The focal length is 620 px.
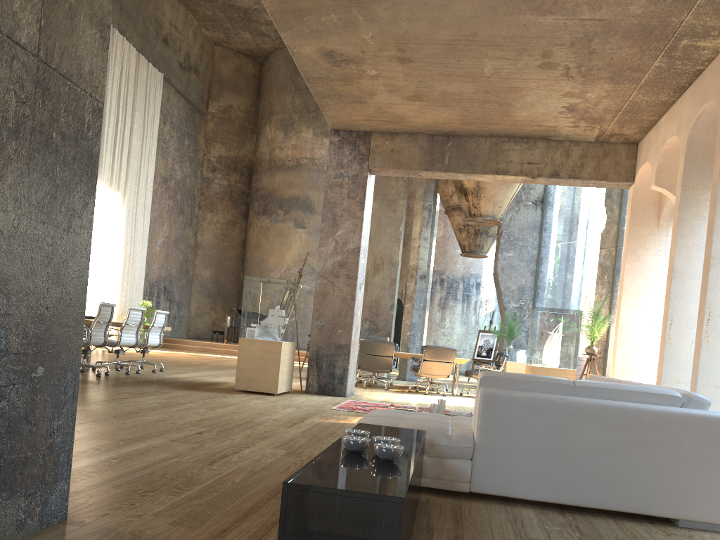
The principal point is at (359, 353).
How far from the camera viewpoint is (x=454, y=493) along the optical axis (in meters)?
3.55

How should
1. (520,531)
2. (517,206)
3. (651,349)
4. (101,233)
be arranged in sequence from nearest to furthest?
(520,531), (651,349), (517,206), (101,233)

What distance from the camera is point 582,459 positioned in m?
3.32

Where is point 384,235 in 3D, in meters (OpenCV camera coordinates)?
(0.62, -3.04, 15.86)

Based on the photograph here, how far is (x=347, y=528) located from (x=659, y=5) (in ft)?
17.7

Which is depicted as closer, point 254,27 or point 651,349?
point 651,349

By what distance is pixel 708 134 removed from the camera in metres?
6.42

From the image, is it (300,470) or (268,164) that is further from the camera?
(268,164)

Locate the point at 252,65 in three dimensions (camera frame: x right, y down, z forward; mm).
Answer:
(-4239, -11379, 24430)

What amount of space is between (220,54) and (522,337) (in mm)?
16837

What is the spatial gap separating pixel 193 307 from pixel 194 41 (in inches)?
373

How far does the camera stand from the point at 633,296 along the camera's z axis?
8.42 metres

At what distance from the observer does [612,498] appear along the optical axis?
330 cm

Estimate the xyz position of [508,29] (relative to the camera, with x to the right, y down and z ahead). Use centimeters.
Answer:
(139, -302, 577)

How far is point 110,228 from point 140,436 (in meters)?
14.8

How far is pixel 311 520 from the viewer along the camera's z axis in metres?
1.84

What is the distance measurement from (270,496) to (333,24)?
4868 mm

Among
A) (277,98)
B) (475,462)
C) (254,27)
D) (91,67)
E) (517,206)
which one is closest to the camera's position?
(91,67)

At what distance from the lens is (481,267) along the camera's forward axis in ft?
72.7

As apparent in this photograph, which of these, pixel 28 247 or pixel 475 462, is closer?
pixel 28 247

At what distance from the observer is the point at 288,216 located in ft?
75.1

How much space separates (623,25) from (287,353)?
5.34m

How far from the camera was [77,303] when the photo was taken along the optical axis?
7.79 feet
